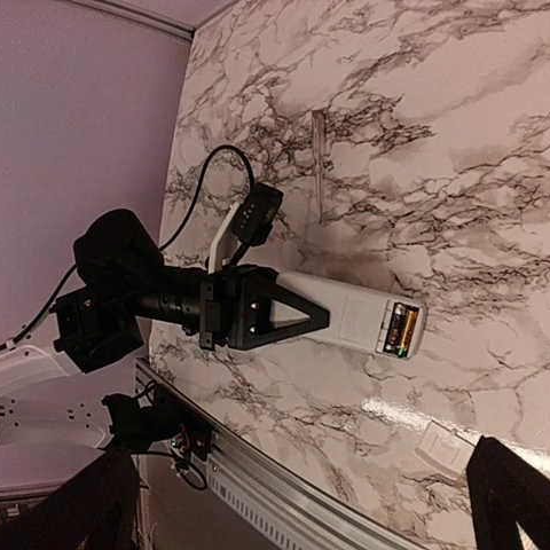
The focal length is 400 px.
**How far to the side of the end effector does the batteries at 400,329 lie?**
0.086 m to the right

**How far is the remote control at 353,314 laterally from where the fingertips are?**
0.047 m to the right

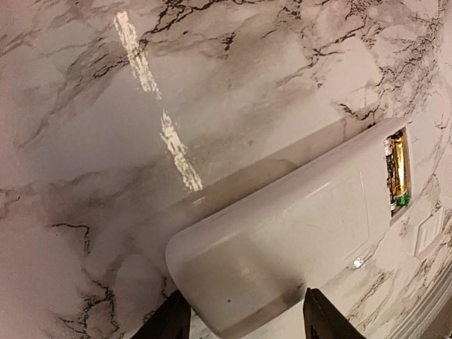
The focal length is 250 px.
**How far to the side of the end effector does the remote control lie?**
0.019 m to the right

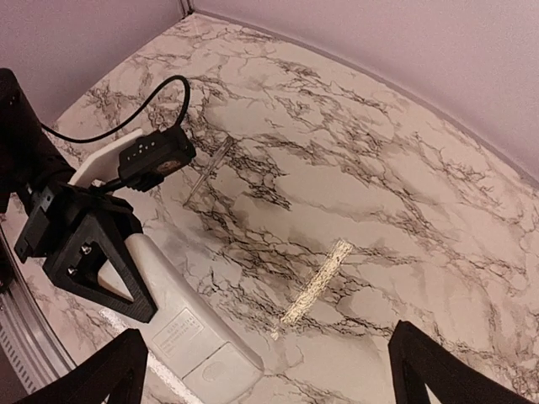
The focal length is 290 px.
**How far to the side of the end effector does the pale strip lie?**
0.066 m to the right

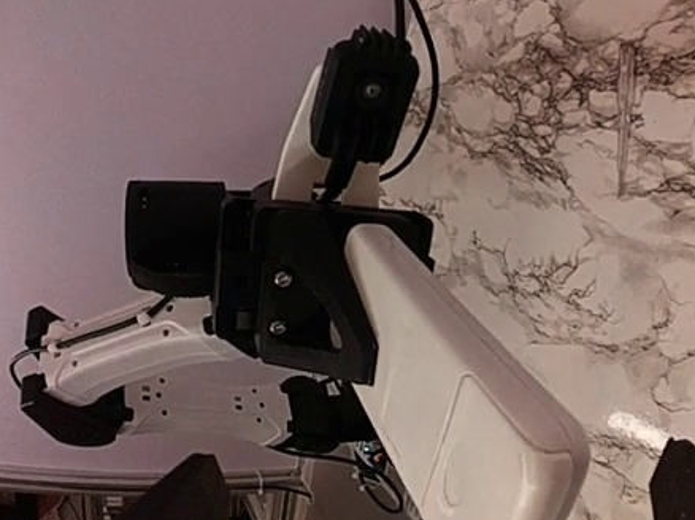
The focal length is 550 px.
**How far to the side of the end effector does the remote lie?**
0.001 m to the right

